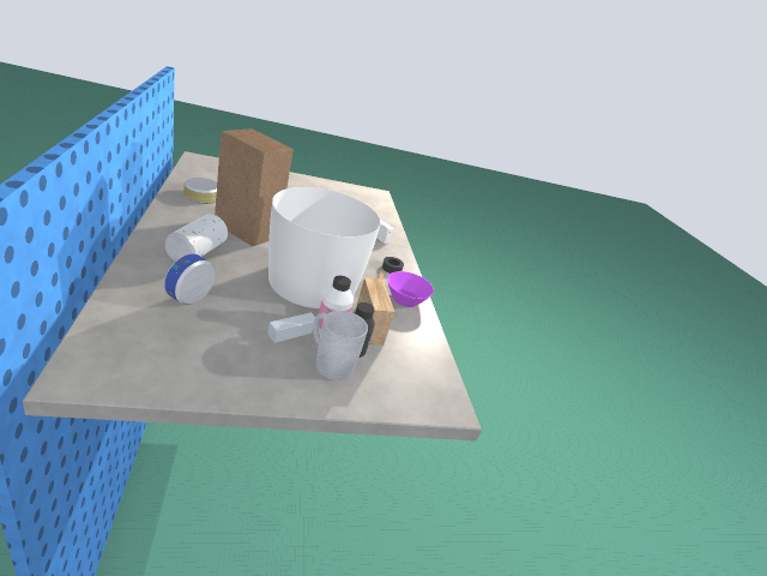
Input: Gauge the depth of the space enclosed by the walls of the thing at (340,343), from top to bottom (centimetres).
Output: About 8.7 centimeters
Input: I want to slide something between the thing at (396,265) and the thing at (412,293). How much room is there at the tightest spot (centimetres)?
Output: About 5.3 centimeters
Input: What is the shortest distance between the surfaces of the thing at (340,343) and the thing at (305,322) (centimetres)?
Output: About 2.9 centimeters
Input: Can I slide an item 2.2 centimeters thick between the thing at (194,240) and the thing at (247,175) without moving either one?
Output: Yes
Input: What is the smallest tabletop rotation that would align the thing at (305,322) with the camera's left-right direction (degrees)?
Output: About 39 deg
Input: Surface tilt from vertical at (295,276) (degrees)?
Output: About 6 deg
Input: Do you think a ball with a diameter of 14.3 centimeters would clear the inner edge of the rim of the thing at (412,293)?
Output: No
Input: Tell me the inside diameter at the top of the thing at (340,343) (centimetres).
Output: About 6.6 centimeters
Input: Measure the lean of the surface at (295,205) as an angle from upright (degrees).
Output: About 3 deg
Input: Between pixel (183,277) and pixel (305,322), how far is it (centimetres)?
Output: About 21.1 centimeters
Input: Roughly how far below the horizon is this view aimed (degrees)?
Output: About 31 deg
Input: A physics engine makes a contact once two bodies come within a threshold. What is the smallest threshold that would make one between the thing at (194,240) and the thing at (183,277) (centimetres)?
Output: About 6.0 centimeters
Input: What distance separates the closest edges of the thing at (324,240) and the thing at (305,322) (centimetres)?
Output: About 4.8 centimeters
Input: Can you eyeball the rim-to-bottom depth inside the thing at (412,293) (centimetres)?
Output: About 3.5 centimeters
